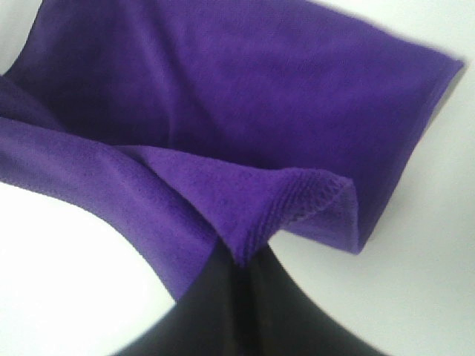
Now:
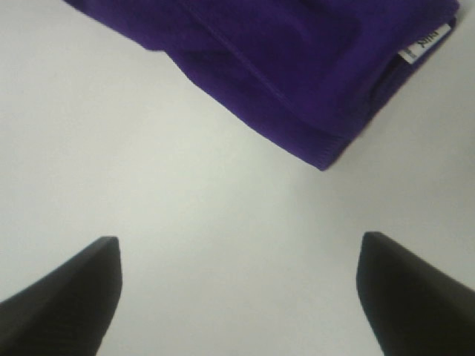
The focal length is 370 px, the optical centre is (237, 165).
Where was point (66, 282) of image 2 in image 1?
on the gripper
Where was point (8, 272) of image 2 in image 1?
out of view
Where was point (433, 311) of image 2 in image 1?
on the gripper
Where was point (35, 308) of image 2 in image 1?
on the gripper
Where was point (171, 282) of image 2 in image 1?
out of view
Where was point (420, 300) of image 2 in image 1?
on the gripper
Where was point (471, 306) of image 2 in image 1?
on the gripper
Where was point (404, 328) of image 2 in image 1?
on the gripper
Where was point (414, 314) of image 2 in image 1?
on the gripper
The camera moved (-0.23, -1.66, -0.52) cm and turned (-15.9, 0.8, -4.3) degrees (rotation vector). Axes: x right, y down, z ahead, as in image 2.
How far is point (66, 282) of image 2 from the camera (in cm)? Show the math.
Same point in image 1: it moves with the camera, so can't triangulate
Estimated depth ~ 8.7 cm
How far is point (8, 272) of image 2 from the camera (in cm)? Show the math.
Same point in image 1: out of view, so can't triangulate
Estimated depth ~ 31.8 cm
